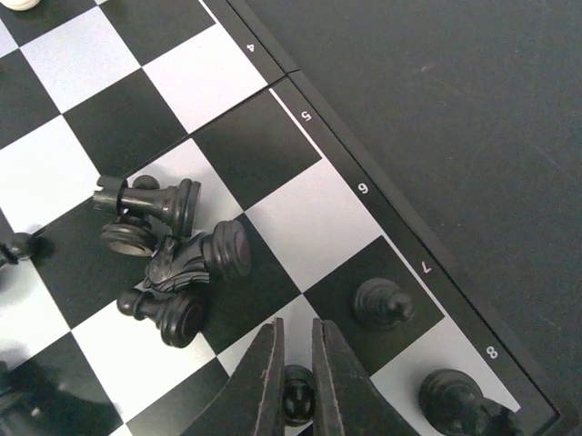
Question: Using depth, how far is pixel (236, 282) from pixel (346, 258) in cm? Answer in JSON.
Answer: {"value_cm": 3.5}

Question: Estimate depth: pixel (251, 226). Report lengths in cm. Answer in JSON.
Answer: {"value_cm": 11.3}

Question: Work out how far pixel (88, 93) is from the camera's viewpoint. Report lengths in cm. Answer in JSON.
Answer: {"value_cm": 12.2}

